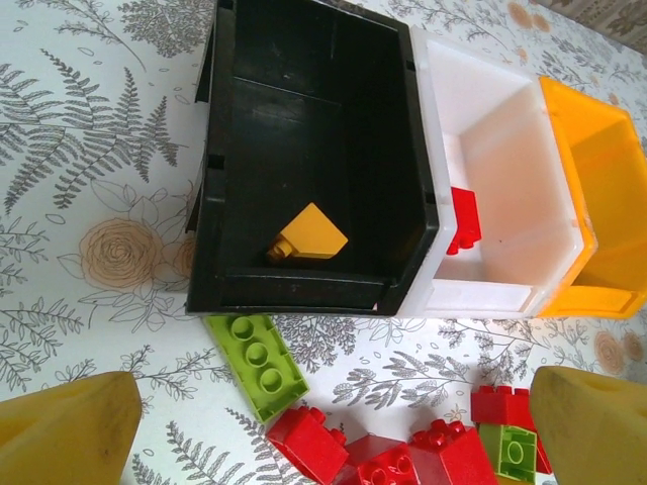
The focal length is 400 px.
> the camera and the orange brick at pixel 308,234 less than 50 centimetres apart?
yes
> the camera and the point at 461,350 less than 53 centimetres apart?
yes
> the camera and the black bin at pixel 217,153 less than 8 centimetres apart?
no
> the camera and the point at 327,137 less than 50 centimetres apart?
yes
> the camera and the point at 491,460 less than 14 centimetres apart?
no
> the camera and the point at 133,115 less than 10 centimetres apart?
no
